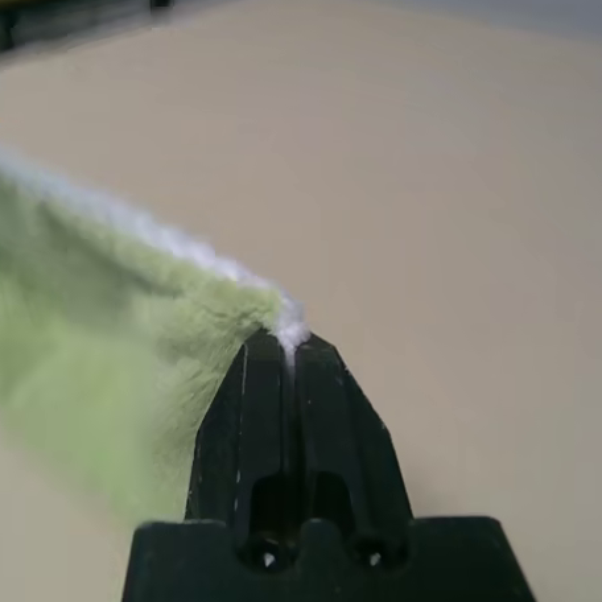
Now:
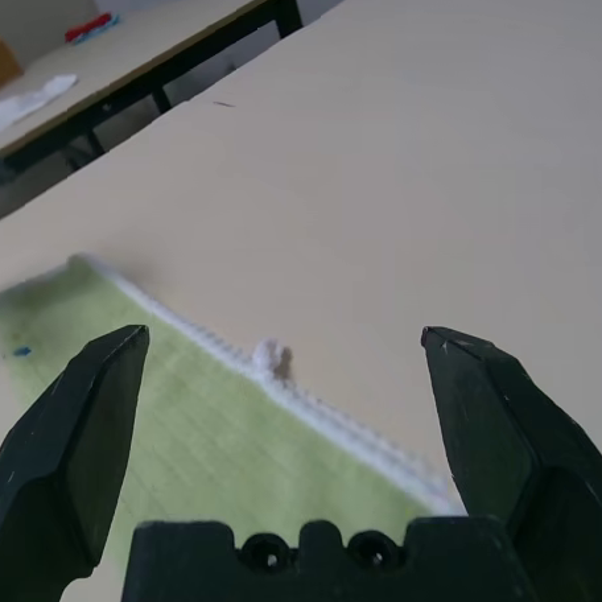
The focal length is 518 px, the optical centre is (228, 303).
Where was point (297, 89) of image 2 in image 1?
[161, 80]
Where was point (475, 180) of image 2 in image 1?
[302, 214]
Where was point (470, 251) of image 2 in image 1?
[288, 276]
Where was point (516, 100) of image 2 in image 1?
[345, 151]
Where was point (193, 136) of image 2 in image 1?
[46, 97]
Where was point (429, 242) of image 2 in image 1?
[257, 261]
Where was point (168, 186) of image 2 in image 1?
[12, 146]
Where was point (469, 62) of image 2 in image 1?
[314, 104]
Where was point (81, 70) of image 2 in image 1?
out of view
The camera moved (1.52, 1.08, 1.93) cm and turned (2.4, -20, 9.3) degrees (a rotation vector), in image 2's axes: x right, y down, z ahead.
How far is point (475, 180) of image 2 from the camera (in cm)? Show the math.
In image 1: (302, 214)
Lens distortion: small
Corrected for the turn = (302, 214) rotated by (-2.4, 20, -9.3) degrees = (486, 200)
Shift in y = 200 - 180 = 20 px
Pixels from centre = 200 - 303 = -103 px
Depth = (focal length * move down - pixels from centre * move ahead) / shift = (518 * 1.08 - (-103) * 1.93) / 20 = (559.44 - (-198.79)) / 20 = 758.23 / 20 = 37.9 cm
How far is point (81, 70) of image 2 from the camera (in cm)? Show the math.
In image 1: out of view, so can't triangulate
Depth ≈ 141.4 cm
